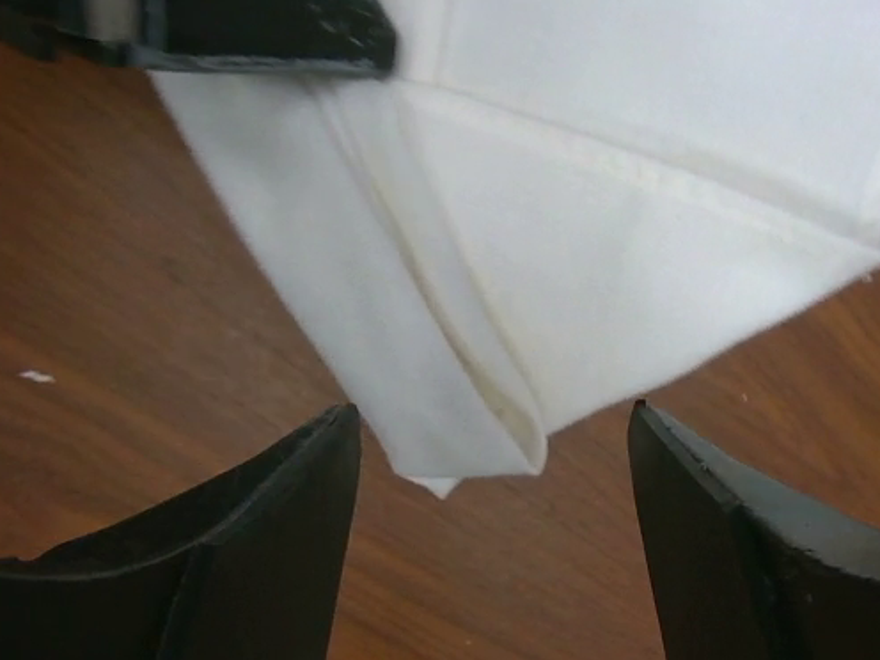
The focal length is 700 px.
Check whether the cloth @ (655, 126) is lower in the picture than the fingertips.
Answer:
no
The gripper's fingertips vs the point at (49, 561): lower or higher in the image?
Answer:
higher
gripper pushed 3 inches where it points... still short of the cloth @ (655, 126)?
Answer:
yes
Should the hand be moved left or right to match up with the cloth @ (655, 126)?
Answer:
right
